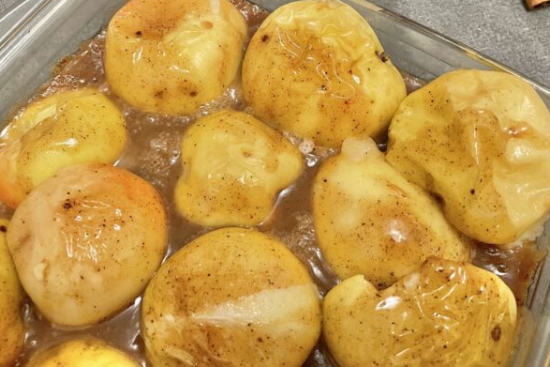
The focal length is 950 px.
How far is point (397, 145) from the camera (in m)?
0.39
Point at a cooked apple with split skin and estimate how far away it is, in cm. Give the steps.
Location: (481, 151)
Edge pixels: (419, 89), (544, 217)
Size in the image = sqrt((544 - 419)**2 + (217 - 89)**2) = 179 px
Actual size ~ 7.1 cm
Distance from the camera = focal length * actual size / size in the image = 950 * 7.1 / 179 = 37.7 cm
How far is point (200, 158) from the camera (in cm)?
39.1
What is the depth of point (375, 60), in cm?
40.2
